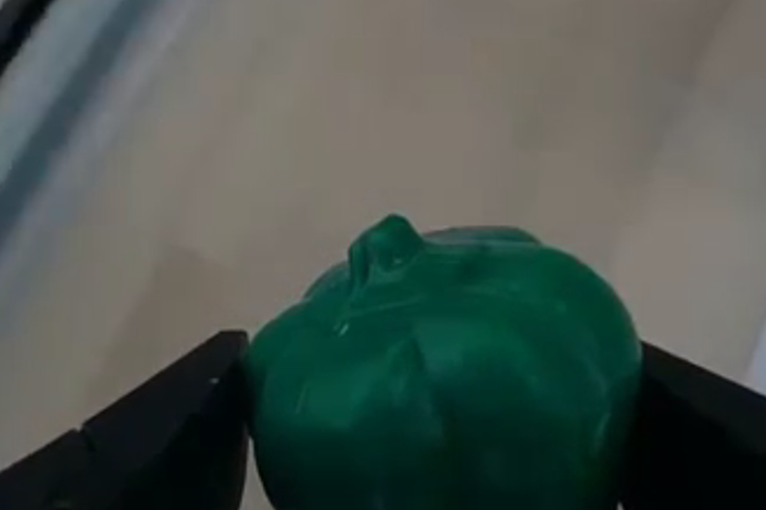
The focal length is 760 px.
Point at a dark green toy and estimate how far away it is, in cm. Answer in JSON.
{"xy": [447, 372], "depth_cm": 7.4}
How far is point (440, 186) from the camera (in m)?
0.164
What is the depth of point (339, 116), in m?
0.172
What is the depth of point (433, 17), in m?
0.175
